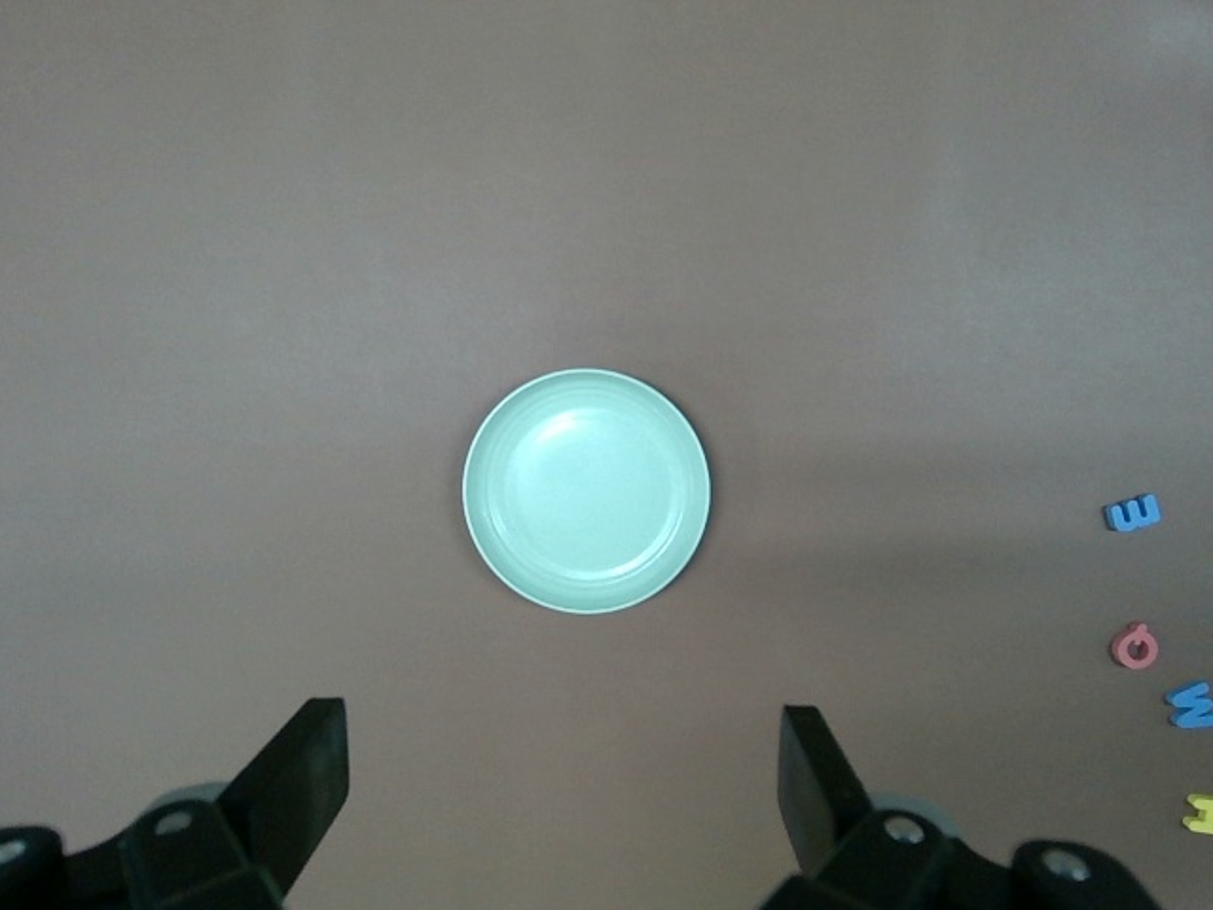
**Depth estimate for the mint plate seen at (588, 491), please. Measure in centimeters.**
around 61.5cm

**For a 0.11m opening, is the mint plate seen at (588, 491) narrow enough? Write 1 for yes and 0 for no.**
0

